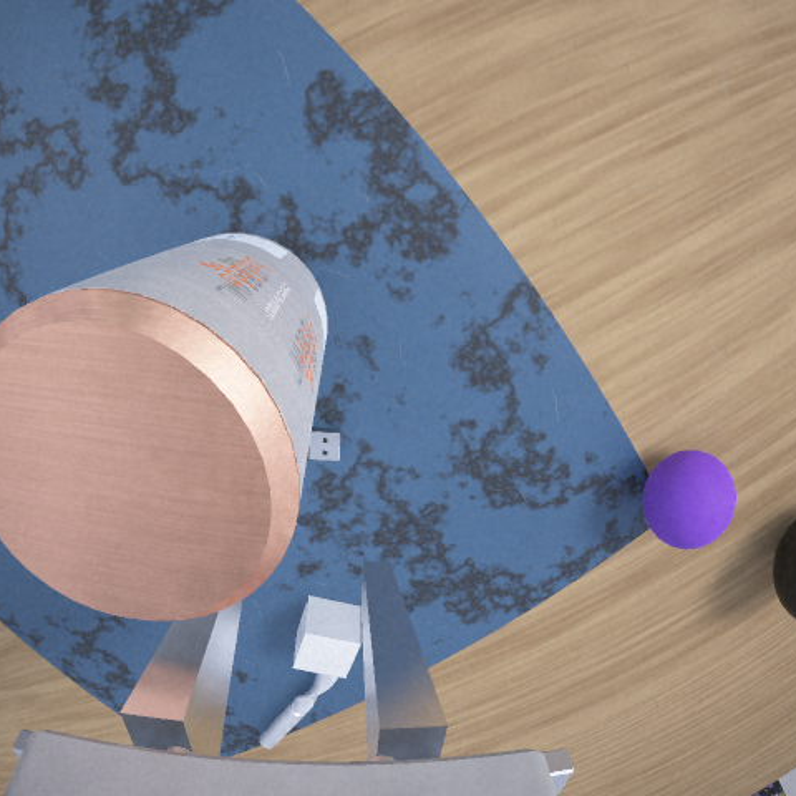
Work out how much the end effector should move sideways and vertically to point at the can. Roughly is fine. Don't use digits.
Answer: Left eighteen millimetres and up sixty-five millimetres
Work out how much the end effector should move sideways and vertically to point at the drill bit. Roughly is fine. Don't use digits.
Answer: Left thirteen millimetres and down one hundred fifty-six millimetres
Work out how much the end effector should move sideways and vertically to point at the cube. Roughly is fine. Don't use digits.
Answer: Right six millimetres and down seventy-seven millimetres
